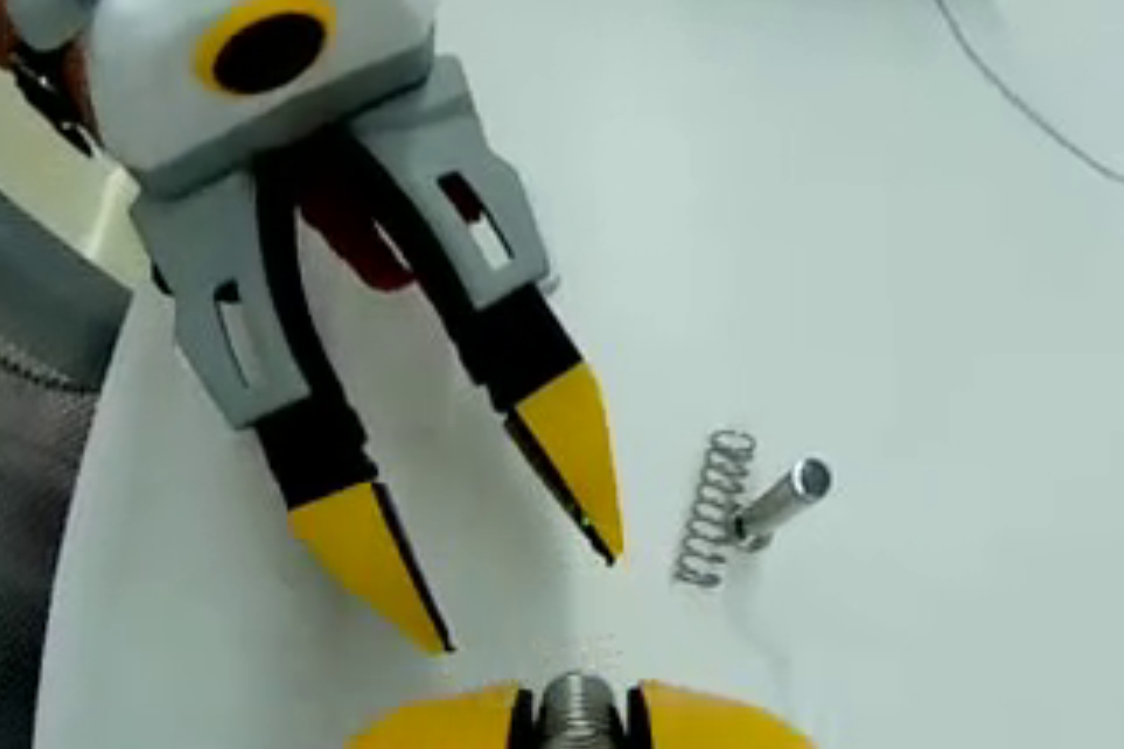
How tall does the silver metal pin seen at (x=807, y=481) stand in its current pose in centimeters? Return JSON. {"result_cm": 5.8}
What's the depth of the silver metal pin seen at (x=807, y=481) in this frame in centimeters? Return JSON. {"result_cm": 18.7}
